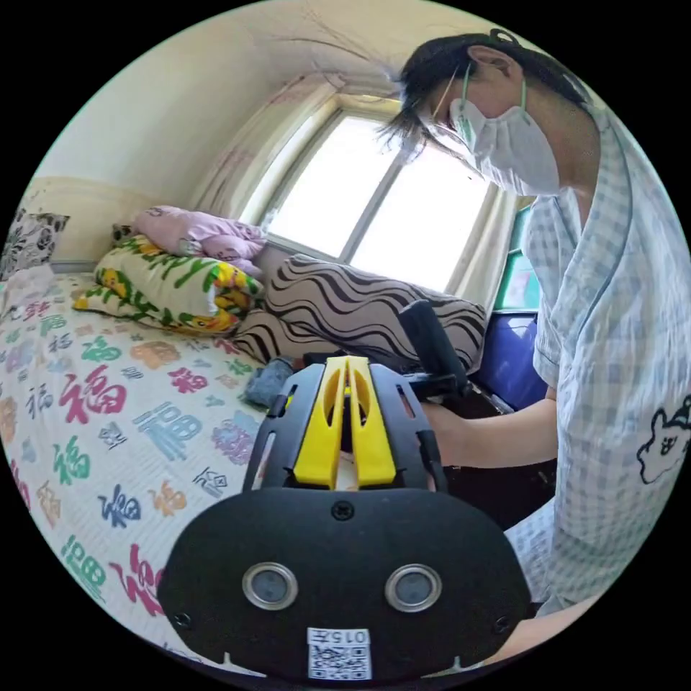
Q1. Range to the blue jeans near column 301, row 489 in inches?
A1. not found

Q2. If you measured straight from the zebra-striped cushion near column 345, row 309 to the point at column 501, row 348 with a ruler, what would you get in inches?
A2. 27.8 inches

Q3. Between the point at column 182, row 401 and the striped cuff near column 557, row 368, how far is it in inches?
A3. not in frame

Q4. Say how far the point at column 342, row 309 is from the point at column 220, row 494. In inches, please.
A4. 31.3 inches

